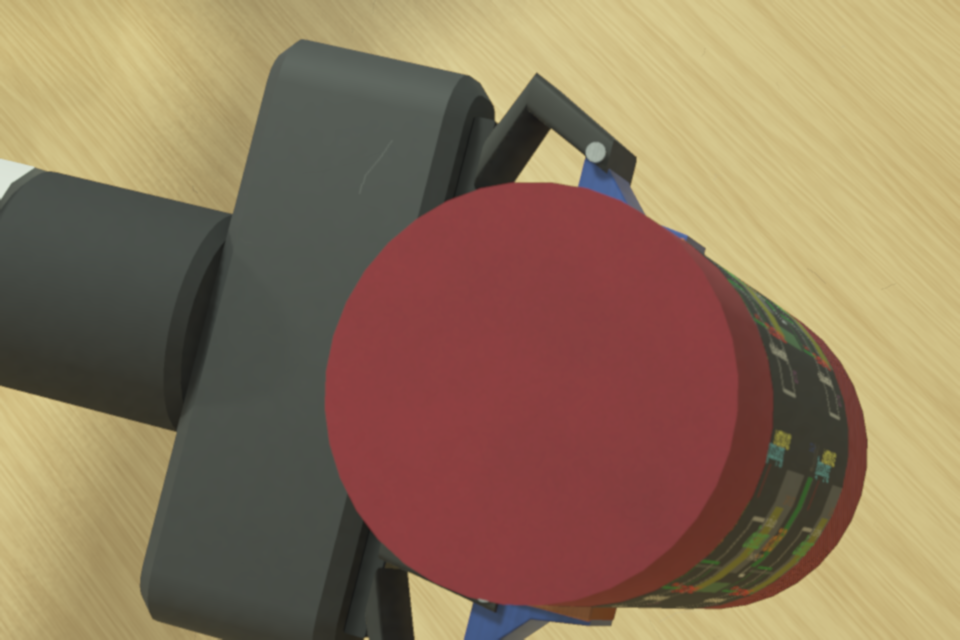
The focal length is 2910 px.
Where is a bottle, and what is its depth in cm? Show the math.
Position in the image: (587, 411)
Endpoints: (591, 606), (602, 194)
Span in the image = √((602 - 591)² + (606 - 194)²) = 412 px
True span ≈ 7.4 cm
Distance = focal length × true span / span in the image = 2910 × 7.4 / 412 = 52.3 cm
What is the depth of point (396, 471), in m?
0.52
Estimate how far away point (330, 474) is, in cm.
66.6
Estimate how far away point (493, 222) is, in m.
0.52
